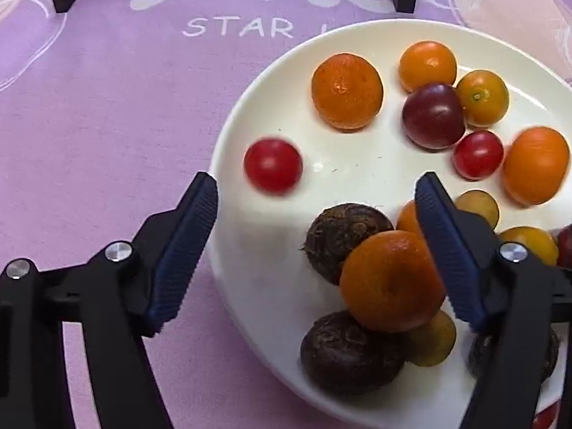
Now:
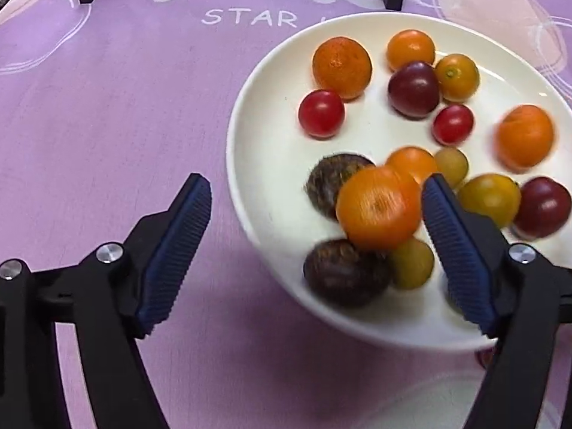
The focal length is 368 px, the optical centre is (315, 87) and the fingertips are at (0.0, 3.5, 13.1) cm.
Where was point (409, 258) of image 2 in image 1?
[426, 335]
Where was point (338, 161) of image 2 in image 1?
[343, 216]
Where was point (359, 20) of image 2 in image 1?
[367, 29]
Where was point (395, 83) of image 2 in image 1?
[411, 109]
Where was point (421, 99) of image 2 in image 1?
[442, 129]
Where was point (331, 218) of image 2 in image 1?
[334, 287]
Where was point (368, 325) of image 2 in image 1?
[374, 414]
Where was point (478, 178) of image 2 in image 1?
[511, 232]
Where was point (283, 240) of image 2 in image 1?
[276, 313]
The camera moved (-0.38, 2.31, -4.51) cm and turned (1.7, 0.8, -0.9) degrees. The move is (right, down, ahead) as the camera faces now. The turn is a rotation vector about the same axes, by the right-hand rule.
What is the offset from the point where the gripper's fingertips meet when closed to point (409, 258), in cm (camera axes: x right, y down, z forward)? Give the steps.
Match in image 1: (426, 335)
Lens distortion: too large to triangulate
Depth by eye ≈ 16.9 cm
Right of the camera ≈ 4.8 cm
Down from the camera ≈ 8.7 cm
Offset = (right, down, depth) − fingertips = (4.8, 8.7, 16.9) − (0.0, 3.5, 13.1) = (4.8, 5.2, 3.8) cm
Between the fingers? no
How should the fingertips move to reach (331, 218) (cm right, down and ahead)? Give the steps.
Match in image 1: (334, 287)
Lens distortion: too large to triangulate
Depth by eye ≈ 20.0 cm
Right of the camera ≈ 1.0 cm
Down from the camera ≈ 7.5 cm
Offset = (right, down, depth) − fingertips = (1.0, 7.5, 20.0) − (0.0, 3.5, 13.1) = (1.0, 4.0, 6.9) cm
Between the fingers? no
